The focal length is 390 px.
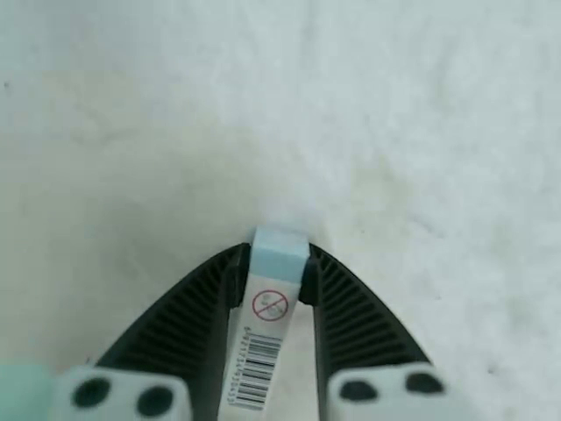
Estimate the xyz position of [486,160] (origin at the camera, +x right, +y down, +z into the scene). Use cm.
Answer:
(7.4, -1.9, 14.8)

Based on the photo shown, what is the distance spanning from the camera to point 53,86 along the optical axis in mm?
142

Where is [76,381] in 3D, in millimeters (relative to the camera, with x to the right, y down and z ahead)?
(-40, 33, 75)

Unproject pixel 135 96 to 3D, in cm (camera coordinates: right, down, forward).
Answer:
(-5.5, -4.1, 14.3)

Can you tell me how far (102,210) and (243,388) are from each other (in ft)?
0.285

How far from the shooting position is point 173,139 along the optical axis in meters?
0.147

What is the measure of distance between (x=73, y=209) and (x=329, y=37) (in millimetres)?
116

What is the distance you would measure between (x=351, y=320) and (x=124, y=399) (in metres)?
0.053

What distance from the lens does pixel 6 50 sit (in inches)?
5.40

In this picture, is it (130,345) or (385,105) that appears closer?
(130,345)

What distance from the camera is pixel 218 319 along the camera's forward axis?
0.340ft

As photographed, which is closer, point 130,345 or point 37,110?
point 130,345

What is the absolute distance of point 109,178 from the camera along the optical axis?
0.497 feet

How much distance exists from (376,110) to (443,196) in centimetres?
4.2

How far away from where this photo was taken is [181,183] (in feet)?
0.496

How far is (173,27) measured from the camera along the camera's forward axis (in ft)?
0.448

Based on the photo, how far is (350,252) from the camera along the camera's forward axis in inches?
6.35

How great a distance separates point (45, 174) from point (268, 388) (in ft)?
0.383

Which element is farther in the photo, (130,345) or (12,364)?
(12,364)

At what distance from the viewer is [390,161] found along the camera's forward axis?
0.150 meters

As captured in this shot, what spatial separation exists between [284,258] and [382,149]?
0.190 feet
